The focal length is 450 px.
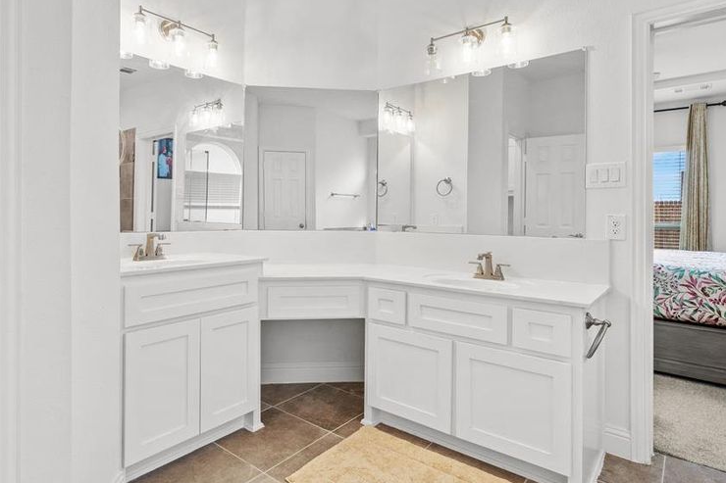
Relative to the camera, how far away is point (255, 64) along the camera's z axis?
2.84 meters

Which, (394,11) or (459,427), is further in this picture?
(394,11)

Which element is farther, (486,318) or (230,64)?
(230,64)

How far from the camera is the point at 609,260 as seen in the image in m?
2.23

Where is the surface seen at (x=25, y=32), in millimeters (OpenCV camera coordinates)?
(-917, -568, 1166)

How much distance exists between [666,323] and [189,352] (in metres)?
3.19

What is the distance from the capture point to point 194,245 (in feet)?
8.58

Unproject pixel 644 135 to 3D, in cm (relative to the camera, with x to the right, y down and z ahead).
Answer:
(128, -49, 213)

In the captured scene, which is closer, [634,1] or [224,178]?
[634,1]

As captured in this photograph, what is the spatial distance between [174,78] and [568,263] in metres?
2.33

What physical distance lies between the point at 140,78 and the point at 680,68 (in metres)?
5.04

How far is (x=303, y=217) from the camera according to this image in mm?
2926

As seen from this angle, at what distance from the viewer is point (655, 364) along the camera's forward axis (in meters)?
3.34

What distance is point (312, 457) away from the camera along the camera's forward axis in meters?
2.09

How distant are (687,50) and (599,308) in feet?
11.2

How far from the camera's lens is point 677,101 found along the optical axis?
5.86 m

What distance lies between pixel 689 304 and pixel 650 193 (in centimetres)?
160

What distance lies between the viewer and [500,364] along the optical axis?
6.40ft

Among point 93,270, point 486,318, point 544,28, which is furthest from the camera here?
point 544,28

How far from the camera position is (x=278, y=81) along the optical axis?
9.42ft

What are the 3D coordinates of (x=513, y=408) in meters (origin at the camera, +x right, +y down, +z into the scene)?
(0.62, 0.69, 1.93)

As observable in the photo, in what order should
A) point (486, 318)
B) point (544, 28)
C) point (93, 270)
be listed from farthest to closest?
1. point (544, 28)
2. point (486, 318)
3. point (93, 270)

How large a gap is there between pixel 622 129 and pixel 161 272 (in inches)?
85.9
